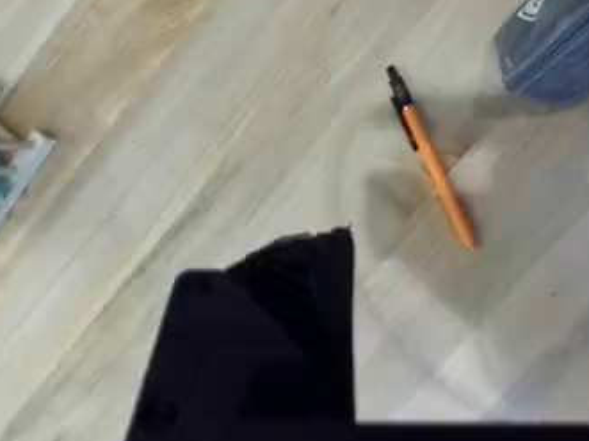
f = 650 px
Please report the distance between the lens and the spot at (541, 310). Depth: 45.3 cm.
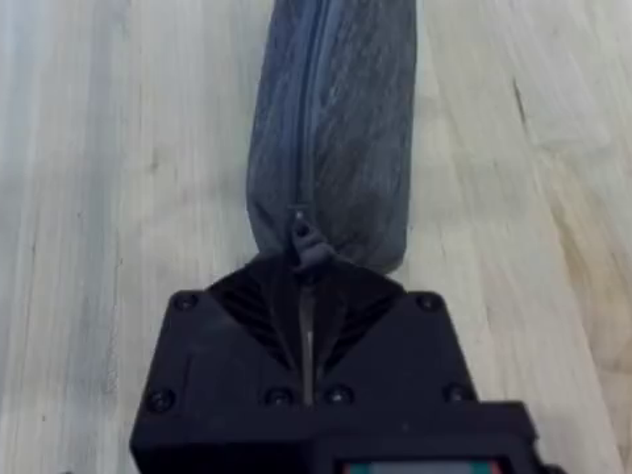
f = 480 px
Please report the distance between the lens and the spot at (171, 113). Depth: 27.4 cm.
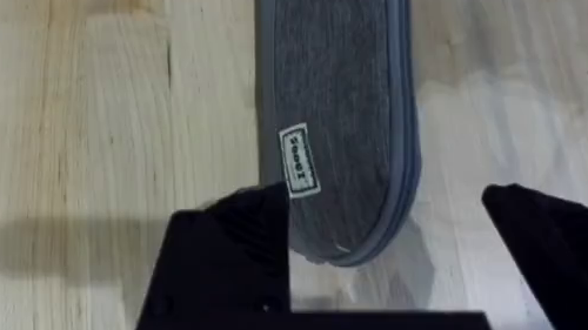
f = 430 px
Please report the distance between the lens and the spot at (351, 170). Depth: 20.3 cm.
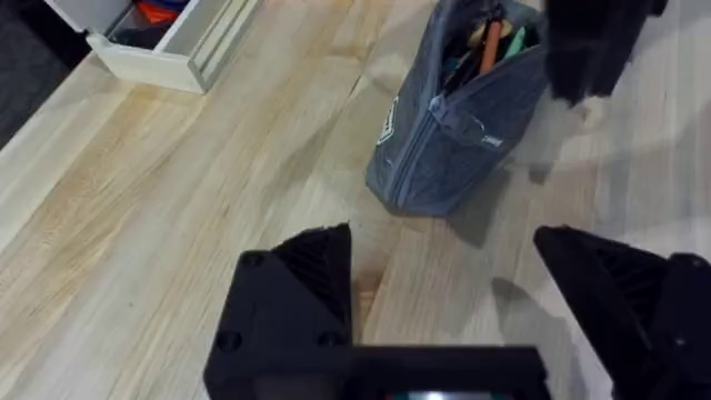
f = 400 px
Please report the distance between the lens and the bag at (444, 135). Depth: 27.0 cm.
